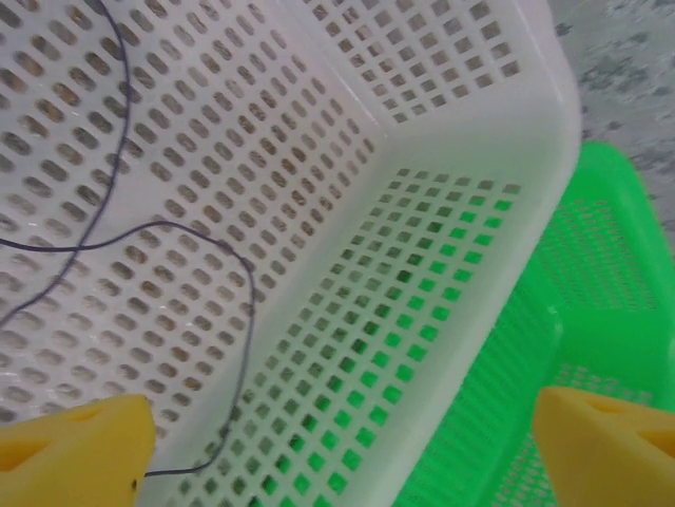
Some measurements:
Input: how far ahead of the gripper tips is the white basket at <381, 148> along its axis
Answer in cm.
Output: 19.0
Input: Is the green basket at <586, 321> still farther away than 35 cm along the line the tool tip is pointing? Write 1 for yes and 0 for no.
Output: 0
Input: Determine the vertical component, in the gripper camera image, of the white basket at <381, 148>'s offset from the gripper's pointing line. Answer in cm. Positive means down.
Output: -2.2
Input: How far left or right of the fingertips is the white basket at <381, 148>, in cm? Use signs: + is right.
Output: 2.6
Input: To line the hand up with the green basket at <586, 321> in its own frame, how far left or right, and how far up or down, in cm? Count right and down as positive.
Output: [22.3, 13.9]
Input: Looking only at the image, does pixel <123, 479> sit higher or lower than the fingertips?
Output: lower
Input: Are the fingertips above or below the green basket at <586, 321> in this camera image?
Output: below
